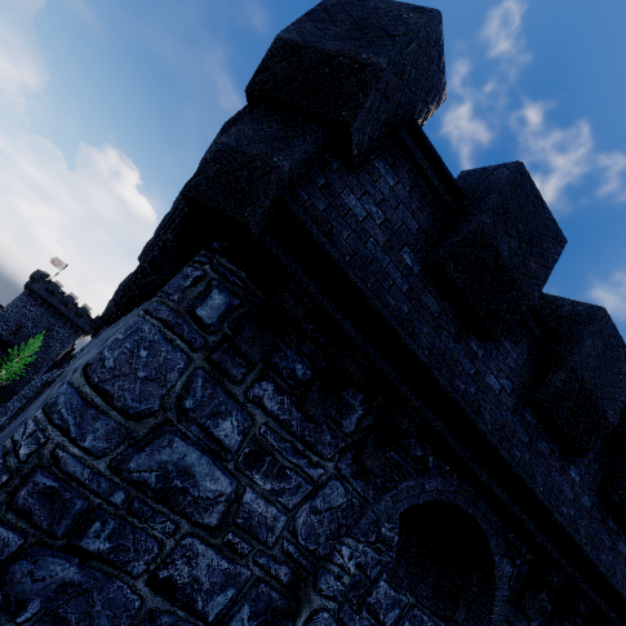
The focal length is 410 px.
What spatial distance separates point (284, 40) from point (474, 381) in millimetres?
4454

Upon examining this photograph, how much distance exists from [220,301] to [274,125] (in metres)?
1.83

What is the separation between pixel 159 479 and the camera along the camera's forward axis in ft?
12.4

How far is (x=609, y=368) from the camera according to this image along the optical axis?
581cm

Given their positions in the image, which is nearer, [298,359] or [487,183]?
[298,359]

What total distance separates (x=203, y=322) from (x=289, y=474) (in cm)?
187

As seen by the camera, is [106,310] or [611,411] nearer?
[611,411]

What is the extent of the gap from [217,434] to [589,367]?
5008 mm

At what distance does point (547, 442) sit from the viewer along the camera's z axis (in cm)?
584

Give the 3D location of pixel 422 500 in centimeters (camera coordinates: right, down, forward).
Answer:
(141, 241, 514)

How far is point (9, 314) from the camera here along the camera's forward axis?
61.6m

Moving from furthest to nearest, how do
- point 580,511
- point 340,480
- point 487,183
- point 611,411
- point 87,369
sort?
point 580,511 → point 611,411 → point 487,183 → point 340,480 → point 87,369

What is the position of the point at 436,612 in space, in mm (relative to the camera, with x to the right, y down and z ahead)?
(1983, 4794, 6295)

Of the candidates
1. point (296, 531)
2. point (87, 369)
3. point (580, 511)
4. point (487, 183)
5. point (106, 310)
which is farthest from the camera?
point (106, 310)

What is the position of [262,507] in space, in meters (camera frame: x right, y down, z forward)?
(-0.52, 2.03, 4.21)

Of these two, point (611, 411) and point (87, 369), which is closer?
point (87, 369)

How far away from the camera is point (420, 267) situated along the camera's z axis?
484 centimetres

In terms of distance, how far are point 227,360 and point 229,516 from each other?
5.09 ft

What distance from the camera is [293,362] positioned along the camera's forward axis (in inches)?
177

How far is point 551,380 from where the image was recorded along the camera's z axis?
5.51 meters

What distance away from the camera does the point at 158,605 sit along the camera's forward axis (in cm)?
367

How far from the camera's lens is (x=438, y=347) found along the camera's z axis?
4897mm

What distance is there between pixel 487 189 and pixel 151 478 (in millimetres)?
4899
